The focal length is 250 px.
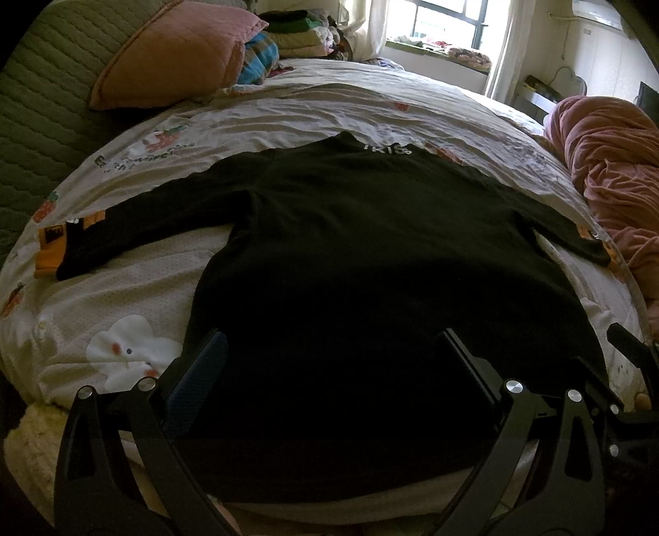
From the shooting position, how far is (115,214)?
0.253 metres

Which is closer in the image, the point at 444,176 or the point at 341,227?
the point at 341,227

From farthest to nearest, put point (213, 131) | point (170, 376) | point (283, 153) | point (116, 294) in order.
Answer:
point (213, 131) → point (283, 153) → point (116, 294) → point (170, 376)

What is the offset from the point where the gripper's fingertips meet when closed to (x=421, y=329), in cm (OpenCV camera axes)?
(7.1, 1.6, 5.2)

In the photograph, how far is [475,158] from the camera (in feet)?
1.494

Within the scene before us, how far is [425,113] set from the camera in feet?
1.911

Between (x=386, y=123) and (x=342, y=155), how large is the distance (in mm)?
245

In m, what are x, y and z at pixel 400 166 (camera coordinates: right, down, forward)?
(0.111, -0.150, 0.364)

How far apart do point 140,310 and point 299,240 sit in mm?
162

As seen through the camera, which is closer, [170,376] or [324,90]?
[170,376]

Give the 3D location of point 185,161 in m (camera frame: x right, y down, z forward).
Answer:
(-0.238, -0.169, 0.350)

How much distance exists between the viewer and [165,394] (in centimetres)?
6.1

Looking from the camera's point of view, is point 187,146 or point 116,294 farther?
point 187,146

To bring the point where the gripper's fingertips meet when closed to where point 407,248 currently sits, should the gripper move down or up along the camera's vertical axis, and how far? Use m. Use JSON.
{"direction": "up", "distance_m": 0.049}

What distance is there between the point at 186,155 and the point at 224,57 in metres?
0.394

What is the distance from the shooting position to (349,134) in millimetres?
400

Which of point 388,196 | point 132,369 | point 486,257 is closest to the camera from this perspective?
point 132,369

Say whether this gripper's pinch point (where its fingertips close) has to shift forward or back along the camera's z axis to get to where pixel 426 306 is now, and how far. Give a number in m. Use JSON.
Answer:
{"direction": "forward", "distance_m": 0.065}

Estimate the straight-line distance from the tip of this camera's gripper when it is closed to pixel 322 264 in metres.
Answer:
0.092

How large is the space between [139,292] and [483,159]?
638mm

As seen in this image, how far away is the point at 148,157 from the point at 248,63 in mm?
455

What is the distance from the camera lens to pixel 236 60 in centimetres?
50.2

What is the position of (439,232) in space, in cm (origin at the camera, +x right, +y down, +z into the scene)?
(12.4, -3.5, 26.7)

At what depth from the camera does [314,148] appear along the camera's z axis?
0.380 metres

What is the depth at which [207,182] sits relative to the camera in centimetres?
30.0

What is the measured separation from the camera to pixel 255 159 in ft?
1.108

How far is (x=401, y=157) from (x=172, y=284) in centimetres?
37.9
